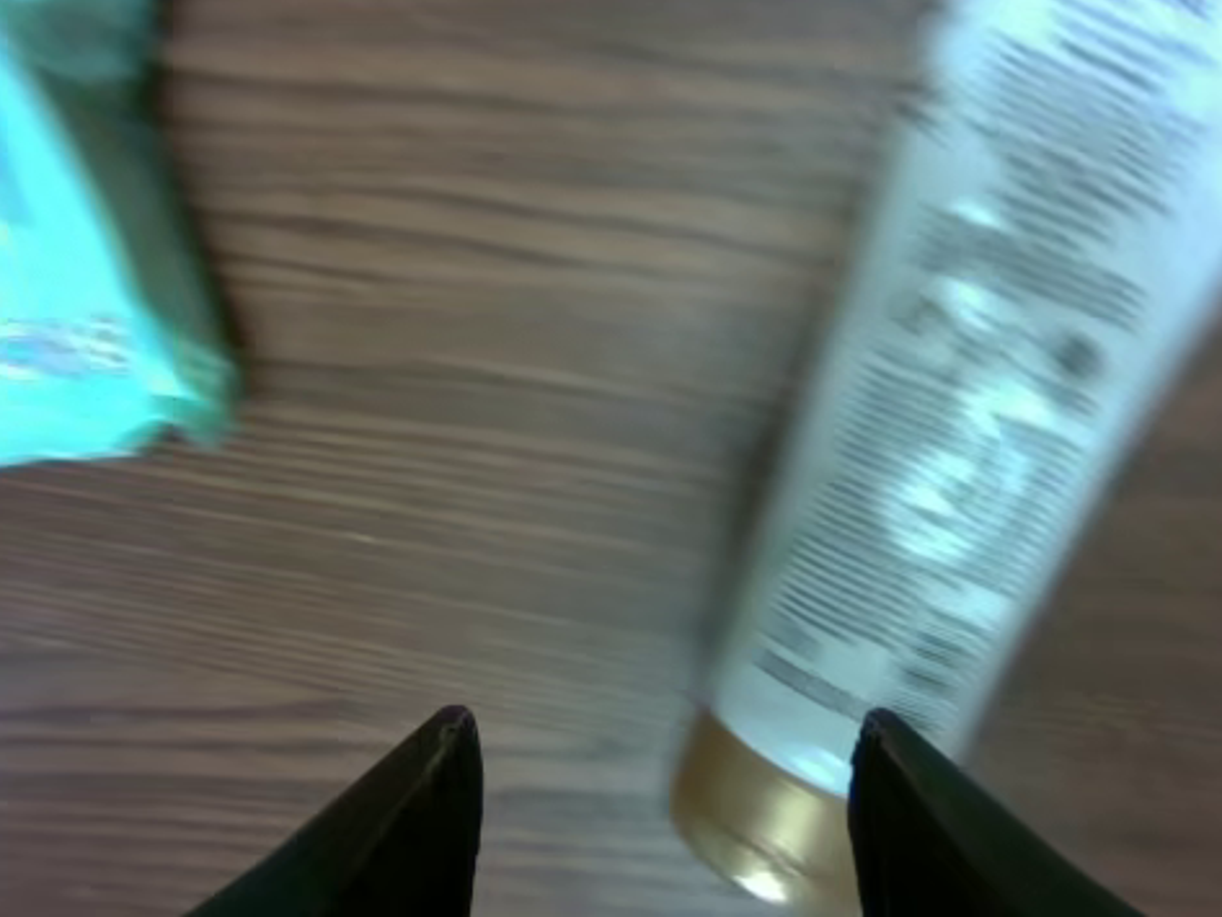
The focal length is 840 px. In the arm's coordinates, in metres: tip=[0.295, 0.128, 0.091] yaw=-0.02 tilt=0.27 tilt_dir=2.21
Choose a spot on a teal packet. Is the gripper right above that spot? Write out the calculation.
Teal packet: at (63, 308)
Spot straight below the gripper: (737, 510)
Offset right in the picture ≈ -0.146 m
Offset up in the picture ≈ 0.045 m
Picture right, in the arm's axes = (cos(yaw), sin(yaw)) = (cos(-0.02), sin(-0.02)) = (1.000, -0.020)
Picture up, in the arm's axes = (-sin(yaw), cos(yaw)) = (0.020, 1.000)
Move = offset right × picture right + offset up × picture up = -0.146 × (1.000, -0.020) + 0.045 × (0.020, 1.000) = (-0.145, 0.048) m
Goal = tip + move = (0.295, 0.128) + (-0.145, 0.048) = (0.150, 0.176) m
Length of the move = √((-0.145)² + 0.048²) = 0.153 m
Lined up (within 0.02 m)? 0.153 ≥ 0.02, so no
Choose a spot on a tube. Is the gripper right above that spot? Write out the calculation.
Tube: at (1119, 114)
Spot straight below the gripper: (737, 510)
Offset right in the picture ≈ 0.061 m
Offset up in the picture ≈ 0.078 m
Picture right, in the arm's axes = (cos(yaw), sin(yaw)) = (cos(-0.02), sin(-0.02)) = (1.000, -0.020)
Picture up, in the arm's axes = (-sin(yaw), cos(yaw)) = (0.020, 1.000)
Move = offset right × picture right + offset up × picture up = 0.061 × (1.000, -0.020) + 0.078 × (0.020, 1.000) = (0.063, 0.077) m
Goal = tip + move = (0.295, 0.128) + (0.063, 0.077) = (0.358, 0.205) m
Length of the move = √(0.063² + 0.077²) = 0.099 m
Lined up (within 0.02 m)? 0.099 ≥ 0.02, so no
